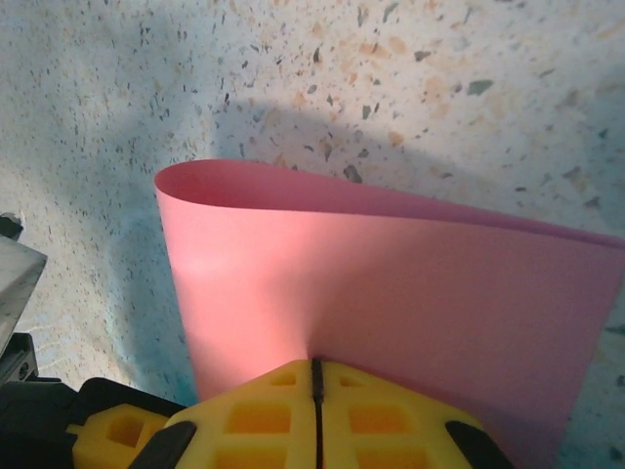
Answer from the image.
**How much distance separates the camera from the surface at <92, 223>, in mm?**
The surface at <92, 223> sits about 180 millimeters away.

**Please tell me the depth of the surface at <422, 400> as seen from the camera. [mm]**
Depth: 70 millimeters.

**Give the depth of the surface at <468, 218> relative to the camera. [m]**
Around 0.065 meters.

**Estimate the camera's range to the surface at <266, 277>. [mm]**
The surface at <266, 277> sits about 92 millimeters away.

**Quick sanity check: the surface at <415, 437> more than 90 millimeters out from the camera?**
No.

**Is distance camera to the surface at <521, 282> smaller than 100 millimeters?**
Yes.

